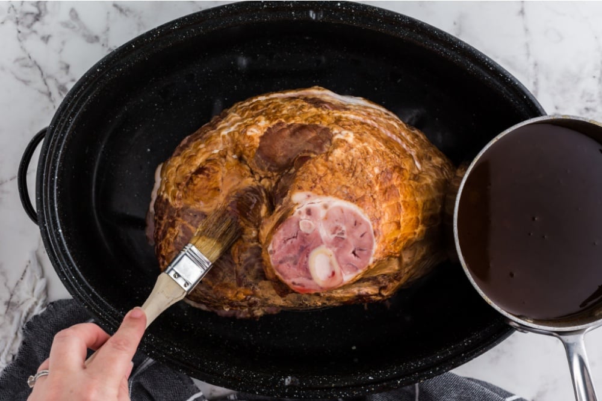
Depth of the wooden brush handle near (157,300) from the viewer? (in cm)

62.7

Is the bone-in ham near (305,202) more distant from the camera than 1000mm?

no

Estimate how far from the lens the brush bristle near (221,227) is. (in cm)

65.5

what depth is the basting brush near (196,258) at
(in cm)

64.6

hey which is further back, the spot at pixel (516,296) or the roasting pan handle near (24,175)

roasting pan handle near (24,175)

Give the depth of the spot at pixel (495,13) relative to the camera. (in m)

0.811

